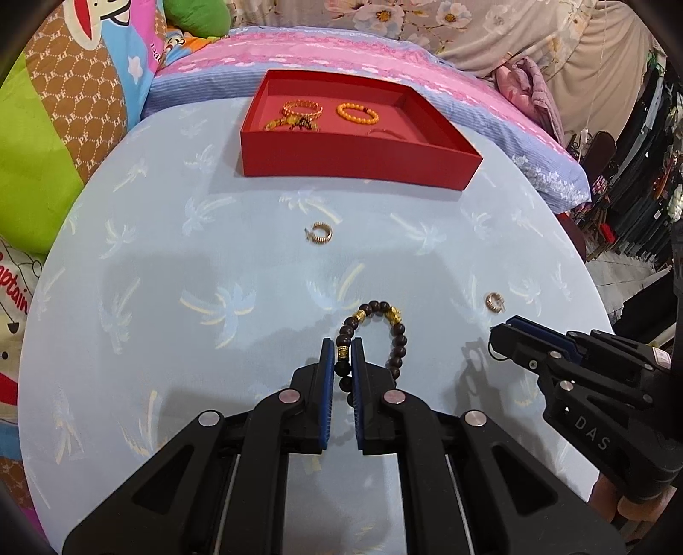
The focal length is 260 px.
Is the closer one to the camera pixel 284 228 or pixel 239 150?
pixel 284 228

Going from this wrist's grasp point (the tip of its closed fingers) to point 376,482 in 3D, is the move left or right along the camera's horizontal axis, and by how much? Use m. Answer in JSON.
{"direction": "right", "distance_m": 0.020}

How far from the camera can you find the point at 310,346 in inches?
5.99

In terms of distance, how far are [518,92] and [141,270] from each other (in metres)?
1.361

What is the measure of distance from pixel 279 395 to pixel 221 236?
5.61 inches

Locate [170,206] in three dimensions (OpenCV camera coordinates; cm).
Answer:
(-14.9, -6.1, 18.9)

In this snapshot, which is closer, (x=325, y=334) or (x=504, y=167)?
(x=325, y=334)

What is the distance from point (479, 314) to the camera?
18.5cm

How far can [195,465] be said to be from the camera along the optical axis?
46 mm

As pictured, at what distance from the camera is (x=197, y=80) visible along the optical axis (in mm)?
317

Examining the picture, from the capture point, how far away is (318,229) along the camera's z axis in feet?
0.658

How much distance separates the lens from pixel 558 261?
0.250 metres

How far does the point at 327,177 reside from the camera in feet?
0.777

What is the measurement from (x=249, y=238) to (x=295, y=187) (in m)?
0.069

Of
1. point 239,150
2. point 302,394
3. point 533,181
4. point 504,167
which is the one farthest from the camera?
point 533,181

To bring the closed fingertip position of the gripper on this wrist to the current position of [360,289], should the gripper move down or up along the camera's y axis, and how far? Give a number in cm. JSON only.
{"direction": "up", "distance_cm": 2.6}

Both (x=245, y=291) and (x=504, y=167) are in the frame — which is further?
(x=504, y=167)

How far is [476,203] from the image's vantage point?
0.266 m

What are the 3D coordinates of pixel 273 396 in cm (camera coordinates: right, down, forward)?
(-2.2, 3.9, 7.8)

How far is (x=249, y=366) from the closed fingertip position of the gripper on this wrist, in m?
0.055

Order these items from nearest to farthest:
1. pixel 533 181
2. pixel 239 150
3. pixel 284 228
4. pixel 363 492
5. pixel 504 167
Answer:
pixel 363 492
pixel 284 228
pixel 239 150
pixel 504 167
pixel 533 181

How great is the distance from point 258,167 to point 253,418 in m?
0.209

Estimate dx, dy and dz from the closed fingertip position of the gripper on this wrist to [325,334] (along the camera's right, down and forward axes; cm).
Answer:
(-1.0, 0.0, 2.7)

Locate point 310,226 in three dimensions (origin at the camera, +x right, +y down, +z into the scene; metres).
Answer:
(-0.024, -0.040, 0.201)

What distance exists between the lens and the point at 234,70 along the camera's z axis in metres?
0.328

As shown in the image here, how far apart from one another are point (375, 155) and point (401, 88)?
0.260 m

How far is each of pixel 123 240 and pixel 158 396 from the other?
13.4cm
